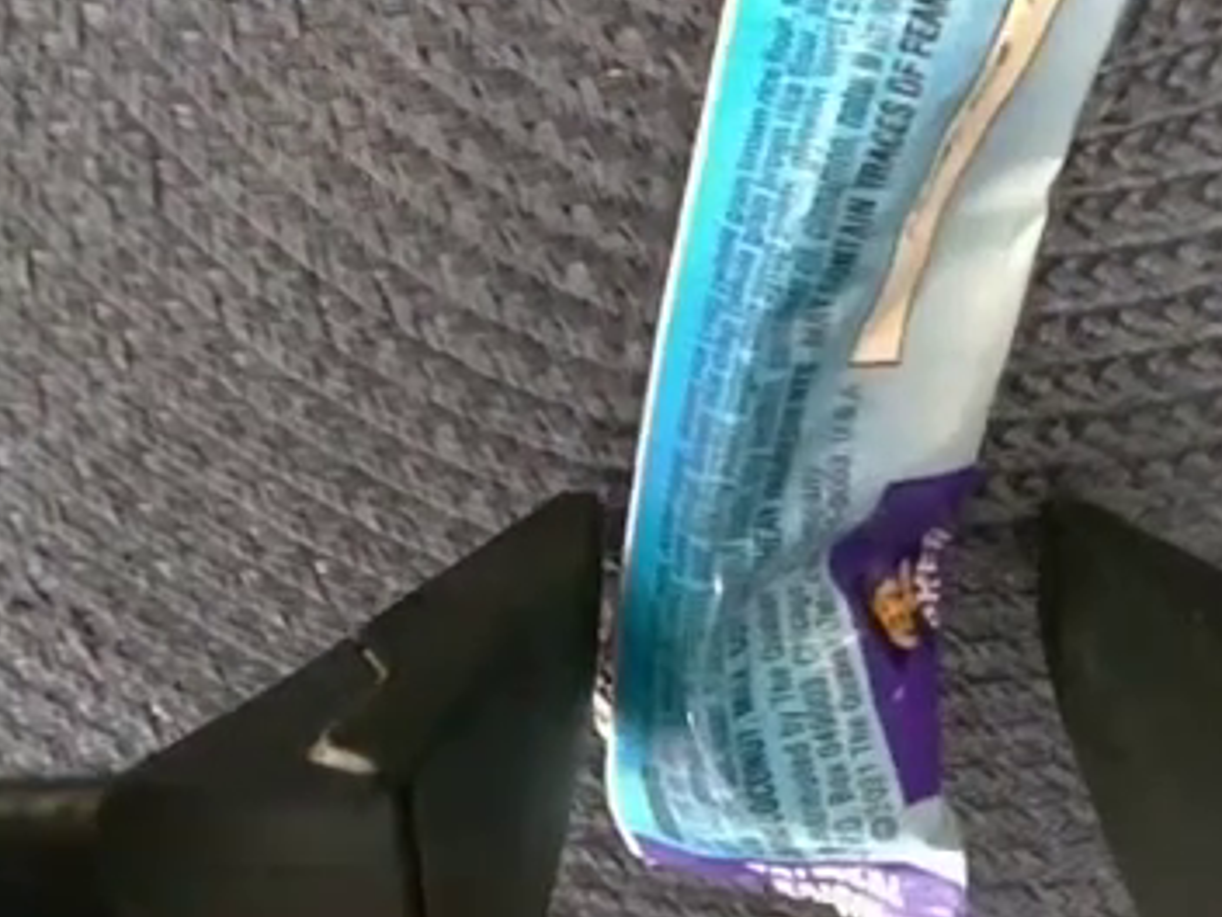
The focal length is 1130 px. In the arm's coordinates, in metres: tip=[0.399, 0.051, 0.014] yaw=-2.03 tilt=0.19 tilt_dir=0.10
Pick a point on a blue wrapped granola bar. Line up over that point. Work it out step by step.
Blue wrapped granola bar: pixel (866, 303)
Where the gripper would land: (822, 544)
Offset right in the picture ≈ 0.003 m
Offset up in the picture ≈ 0.025 m
Picture right, in the arm's axes = (cos(yaw), sin(yaw)) = (cos(-2.03), sin(-2.03)) = (-0.443, -0.896)
Picture up, in the arm's axes = (-sin(yaw), cos(yaw)) = (0.896, -0.443)
Move = offset right × picture right + offset up × picture up = 0.003 × (-0.443, -0.896) + 0.025 × (0.896, -0.443) = (0.021, -0.014) m
Target = tip + move = (0.399, 0.051) + (0.021, -0.014) = (0.420, 0.037) m
Distance to move = √(0.021² + (-0.014)²) = 0.025 m
Already lined up (within 0.02 m)? 0.025 ≥ 0.02, so no
